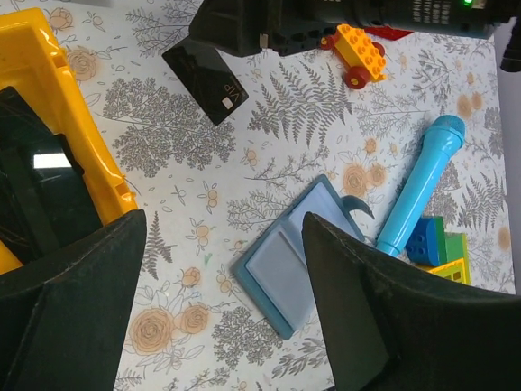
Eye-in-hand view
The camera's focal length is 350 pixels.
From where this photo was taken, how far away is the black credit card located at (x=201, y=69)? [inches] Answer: approx. 13.8 inches
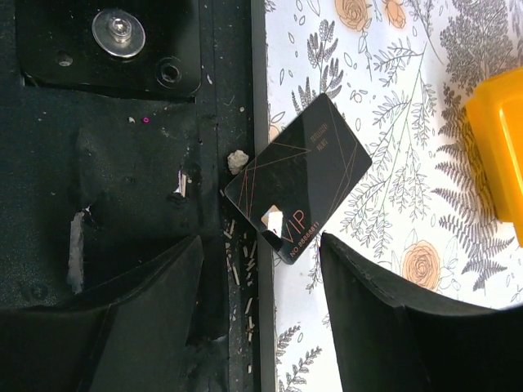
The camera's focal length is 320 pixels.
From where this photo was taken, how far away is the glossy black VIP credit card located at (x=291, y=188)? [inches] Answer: approx. 6.7 inches
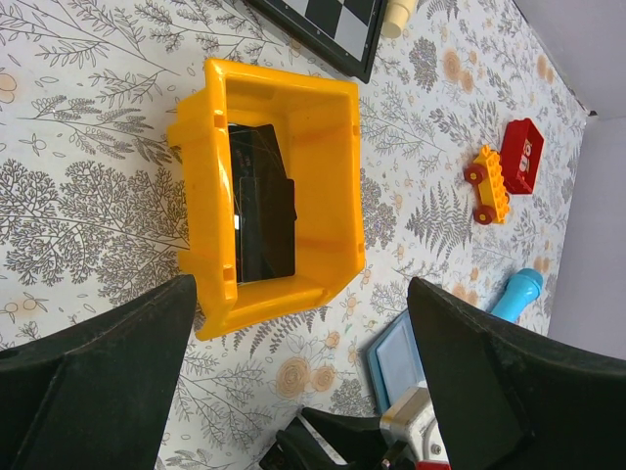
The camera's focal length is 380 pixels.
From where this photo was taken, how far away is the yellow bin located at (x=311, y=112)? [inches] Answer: approx. 12.2 inches
